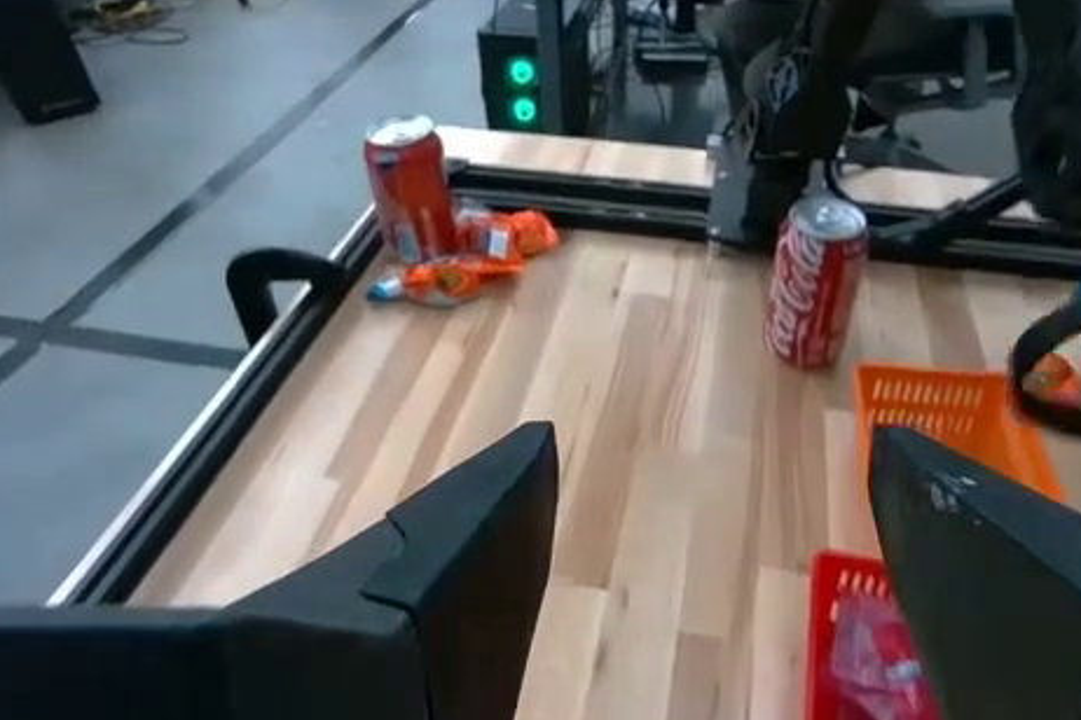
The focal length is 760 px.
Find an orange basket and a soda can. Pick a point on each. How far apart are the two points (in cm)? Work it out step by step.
Orange basket: at (953, 405), depth ~ 53.8 cm
Soda can: at (822, 232), depth ~ 53.3 cm
Offset in the image plane ~ 15.4 cm
Depth offset = 53.8 - 53.3 = 0.5 cm
Distance = sqrt(offset in the image plane**2 + depth offset**2) = sqrt(15.4**2 + 0.5**2) = 15.4 cm
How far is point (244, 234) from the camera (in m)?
2.235
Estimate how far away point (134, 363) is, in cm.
181.6
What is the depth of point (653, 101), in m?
2.738
